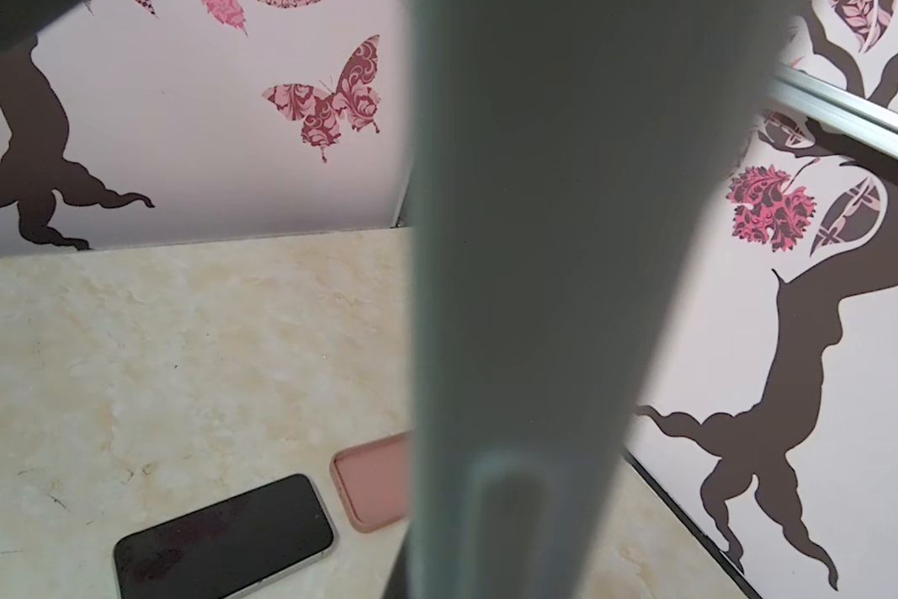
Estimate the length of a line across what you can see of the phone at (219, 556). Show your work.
True span ~ 6.9 cm
Edges: (198, 509), (238, 597)
Span in pixels = sqrt((238 - 198)**2 + (597 - 509)**2) = 97 px
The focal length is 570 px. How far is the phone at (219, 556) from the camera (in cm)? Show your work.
Distance = focal length * true span / span in pixels = 570 * 6.9 / 97 = 40.5 cm
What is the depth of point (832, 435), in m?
0.548
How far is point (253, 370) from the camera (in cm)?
57.8
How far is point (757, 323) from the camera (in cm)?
59.4
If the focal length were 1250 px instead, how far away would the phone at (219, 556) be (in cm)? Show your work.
Distance = focal length * true span / span in pixels = 1250 * 6.9 / 97 = 88.9 cm
